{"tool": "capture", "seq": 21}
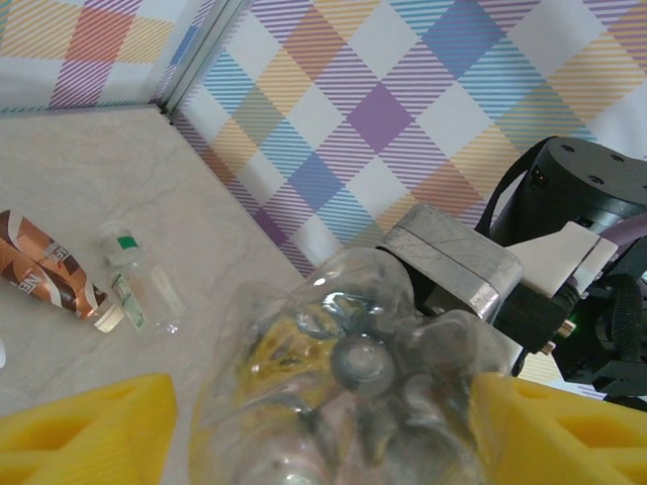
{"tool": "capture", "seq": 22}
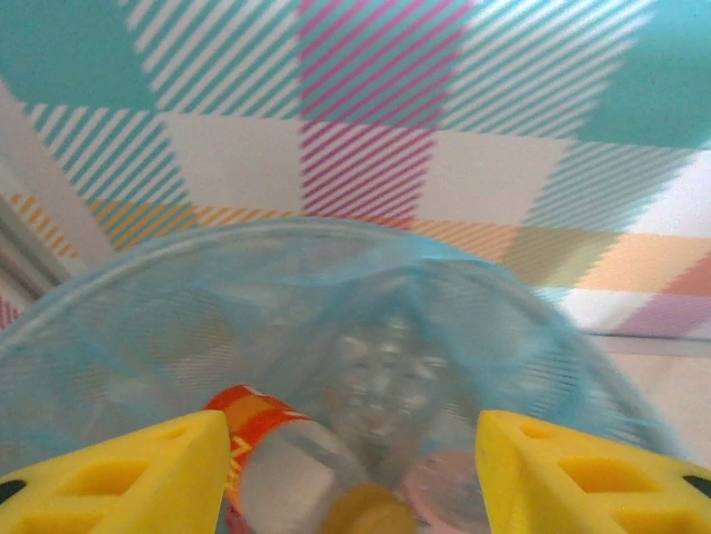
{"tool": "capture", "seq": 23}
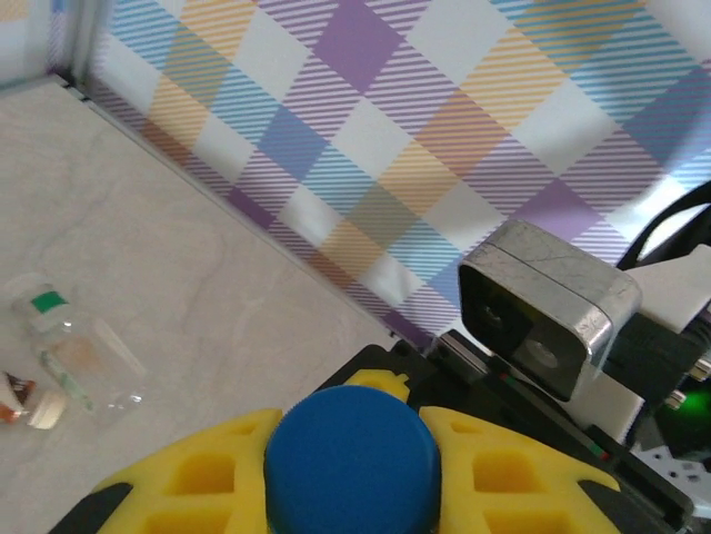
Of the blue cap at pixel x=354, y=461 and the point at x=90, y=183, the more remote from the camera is the point at x=90, y=183.
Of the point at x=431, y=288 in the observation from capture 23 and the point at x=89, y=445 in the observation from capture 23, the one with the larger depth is the point at x=431, y=288 in the observation from capture 23.
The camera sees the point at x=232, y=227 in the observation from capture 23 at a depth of 26.0 in.
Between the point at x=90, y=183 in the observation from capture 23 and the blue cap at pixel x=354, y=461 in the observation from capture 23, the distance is 24.1 in.
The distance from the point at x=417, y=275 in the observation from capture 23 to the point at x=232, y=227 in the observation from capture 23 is 12.1 in.
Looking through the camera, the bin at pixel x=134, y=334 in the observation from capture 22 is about 7.3 in away.
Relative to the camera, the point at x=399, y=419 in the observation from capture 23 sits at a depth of 3.1 in.
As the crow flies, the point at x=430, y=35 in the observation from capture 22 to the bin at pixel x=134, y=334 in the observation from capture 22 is 8.1 in.
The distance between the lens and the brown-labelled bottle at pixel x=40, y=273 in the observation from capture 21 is 16.1 in.
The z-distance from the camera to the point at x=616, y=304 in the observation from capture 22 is 17.7 in.
